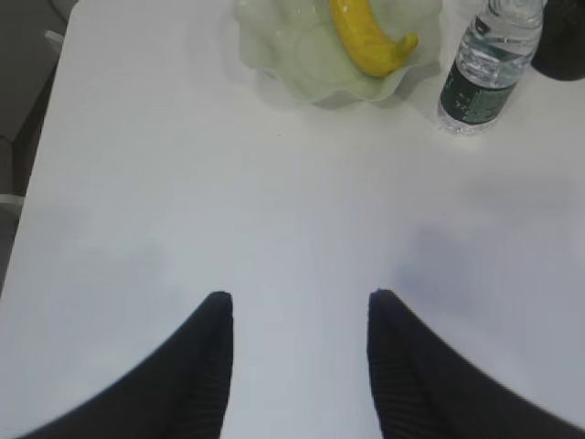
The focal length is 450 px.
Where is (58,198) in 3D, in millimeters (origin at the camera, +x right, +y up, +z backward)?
(-237, 7, -457)

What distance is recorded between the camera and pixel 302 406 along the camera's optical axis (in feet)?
1.214

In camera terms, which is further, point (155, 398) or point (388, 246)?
point (388, 246)

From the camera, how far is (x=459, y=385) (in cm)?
7.5

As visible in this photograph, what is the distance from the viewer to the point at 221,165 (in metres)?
0.464

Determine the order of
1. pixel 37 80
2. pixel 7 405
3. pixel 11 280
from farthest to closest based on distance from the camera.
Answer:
1. pixel 37 80
2. pixel 11 280
3. pixel 7 405

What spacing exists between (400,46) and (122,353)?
1.235ft

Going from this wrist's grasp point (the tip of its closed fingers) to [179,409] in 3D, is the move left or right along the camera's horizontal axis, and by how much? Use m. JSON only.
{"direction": "left", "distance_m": 0.020}

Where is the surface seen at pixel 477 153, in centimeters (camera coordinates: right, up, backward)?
(18.7, 5.2, -45.7)

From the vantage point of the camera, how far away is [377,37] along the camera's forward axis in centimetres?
47.3

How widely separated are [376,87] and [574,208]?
8.86 inches

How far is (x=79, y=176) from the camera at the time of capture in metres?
0.466

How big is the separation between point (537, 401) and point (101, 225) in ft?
1.360

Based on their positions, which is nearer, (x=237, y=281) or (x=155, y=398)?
(x=155, y=398)

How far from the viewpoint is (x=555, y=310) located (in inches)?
15.45

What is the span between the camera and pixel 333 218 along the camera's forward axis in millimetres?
435

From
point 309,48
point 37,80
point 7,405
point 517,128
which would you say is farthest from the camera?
point 37,80

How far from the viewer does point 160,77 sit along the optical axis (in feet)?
1.683

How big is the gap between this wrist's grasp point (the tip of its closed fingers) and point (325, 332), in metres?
0.285

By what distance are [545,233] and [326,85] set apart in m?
0.263

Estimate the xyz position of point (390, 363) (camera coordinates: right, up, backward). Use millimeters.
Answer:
(21, -34, -96)

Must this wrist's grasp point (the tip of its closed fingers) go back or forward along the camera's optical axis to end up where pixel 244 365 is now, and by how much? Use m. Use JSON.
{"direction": "forward", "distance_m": 0.264}

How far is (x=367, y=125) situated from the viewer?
0.476 meters

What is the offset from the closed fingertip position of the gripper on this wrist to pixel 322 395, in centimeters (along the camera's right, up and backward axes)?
(2.2, -12.6, -25.2)

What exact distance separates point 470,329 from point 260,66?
0.314m

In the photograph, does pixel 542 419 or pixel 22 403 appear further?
pixel 22 403

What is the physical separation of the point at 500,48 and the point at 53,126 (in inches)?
17.58
